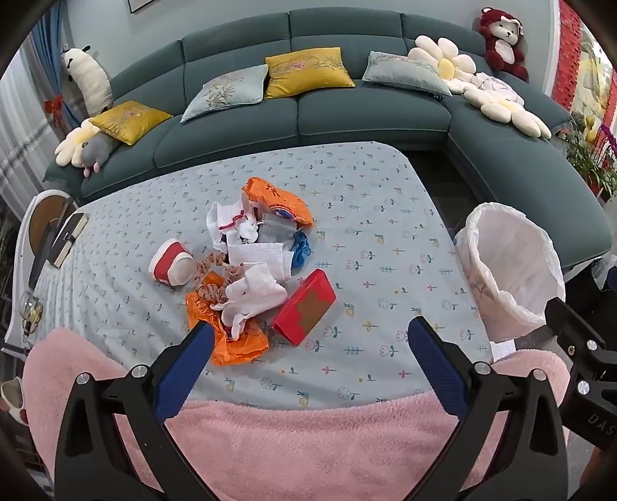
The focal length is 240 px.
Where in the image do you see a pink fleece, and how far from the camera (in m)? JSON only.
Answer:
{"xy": [309, 443], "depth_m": 0.209}

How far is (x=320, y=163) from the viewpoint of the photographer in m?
0.53

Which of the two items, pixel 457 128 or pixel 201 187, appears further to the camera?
pixel 457 128

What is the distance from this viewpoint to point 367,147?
0.56 metres

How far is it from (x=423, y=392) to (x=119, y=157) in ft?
5.03

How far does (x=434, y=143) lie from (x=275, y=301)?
3.464 ft

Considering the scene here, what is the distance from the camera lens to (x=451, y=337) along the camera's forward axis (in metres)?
0.27

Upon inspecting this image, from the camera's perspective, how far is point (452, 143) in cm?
84.2

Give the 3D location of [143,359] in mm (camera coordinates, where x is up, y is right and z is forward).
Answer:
(-179, -274, 291)

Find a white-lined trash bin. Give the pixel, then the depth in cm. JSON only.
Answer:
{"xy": [509, 266], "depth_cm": 41.5}

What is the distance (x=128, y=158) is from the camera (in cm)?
90.7

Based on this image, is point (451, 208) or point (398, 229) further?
point (451, 208)

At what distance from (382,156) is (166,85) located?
153.0cm

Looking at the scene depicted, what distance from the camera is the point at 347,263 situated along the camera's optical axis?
36.4 centimetres

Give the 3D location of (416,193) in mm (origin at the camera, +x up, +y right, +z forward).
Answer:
(116, 218, 440)

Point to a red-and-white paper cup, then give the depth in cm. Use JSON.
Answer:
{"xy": [170, 262], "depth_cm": 35.1}

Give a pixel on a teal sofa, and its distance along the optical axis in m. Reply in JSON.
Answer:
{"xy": [347, 116], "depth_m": 0.854}

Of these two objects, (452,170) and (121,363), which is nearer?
(121,363)

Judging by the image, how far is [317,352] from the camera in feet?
0.95

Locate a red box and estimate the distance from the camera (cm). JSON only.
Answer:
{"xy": [307, 306], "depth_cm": 29.4}

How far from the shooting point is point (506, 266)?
42.2 cm

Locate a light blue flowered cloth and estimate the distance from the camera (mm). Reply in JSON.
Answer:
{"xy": [378, 231], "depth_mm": 394}

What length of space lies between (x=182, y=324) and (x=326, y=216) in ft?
1.02
